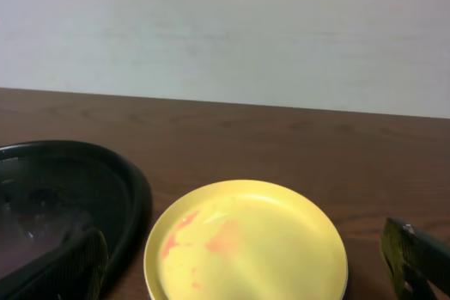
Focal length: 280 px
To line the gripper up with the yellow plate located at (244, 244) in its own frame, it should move 0.8 cm right and 14.2 cm down.
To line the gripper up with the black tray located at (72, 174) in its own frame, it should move 23.6 cm left and 13.3 cm down.
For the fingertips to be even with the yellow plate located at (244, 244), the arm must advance 14.7 cm.
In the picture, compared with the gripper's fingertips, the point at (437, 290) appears lower.
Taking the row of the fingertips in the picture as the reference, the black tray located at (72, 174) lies above it.
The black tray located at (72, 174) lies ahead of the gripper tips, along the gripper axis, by 27.0 cm.
